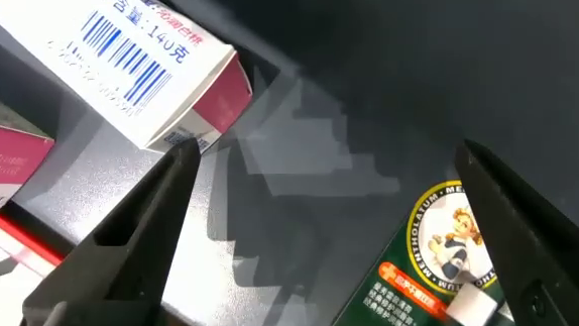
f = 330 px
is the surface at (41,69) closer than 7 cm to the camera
No.
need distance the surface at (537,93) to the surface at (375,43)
~9.5 cm.
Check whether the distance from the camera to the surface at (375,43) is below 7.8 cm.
No.
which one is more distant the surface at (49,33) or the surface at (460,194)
The surface at (460,194).
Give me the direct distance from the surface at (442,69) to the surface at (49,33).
~17.3 cm.
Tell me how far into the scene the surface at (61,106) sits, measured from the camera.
~16.0 cm.
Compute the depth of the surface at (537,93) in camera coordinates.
~18.1 cm.
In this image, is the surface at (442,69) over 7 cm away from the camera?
Yes.
